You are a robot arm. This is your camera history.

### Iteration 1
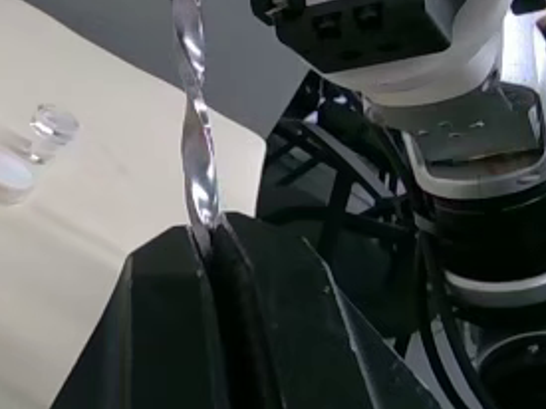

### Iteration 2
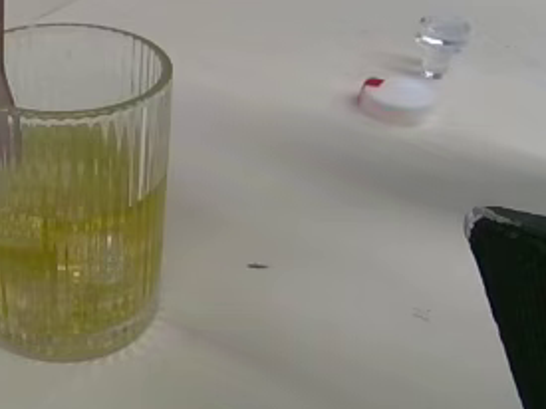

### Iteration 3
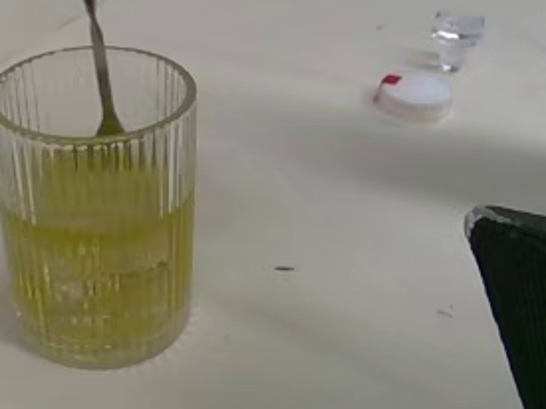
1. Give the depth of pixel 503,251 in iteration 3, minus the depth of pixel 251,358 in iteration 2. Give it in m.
-0.169
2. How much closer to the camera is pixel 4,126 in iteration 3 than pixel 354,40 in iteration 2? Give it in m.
0.275
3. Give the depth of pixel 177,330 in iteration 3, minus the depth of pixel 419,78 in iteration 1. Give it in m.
0.051
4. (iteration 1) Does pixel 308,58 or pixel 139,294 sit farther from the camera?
pixel 308,58
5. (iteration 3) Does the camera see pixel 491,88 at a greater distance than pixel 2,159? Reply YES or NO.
YES
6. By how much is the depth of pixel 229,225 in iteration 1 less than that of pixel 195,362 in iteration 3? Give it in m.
0.194
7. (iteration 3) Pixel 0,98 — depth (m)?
0.243
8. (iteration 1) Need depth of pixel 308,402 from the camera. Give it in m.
0.064
